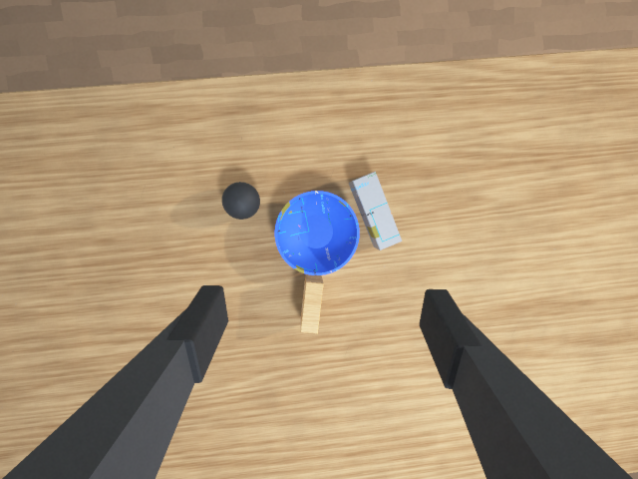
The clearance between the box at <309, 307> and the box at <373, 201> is 75 mm.
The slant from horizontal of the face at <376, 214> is 0°.
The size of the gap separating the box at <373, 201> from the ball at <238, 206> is 107 mm.
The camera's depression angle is 83°.
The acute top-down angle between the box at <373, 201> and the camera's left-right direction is 67°.
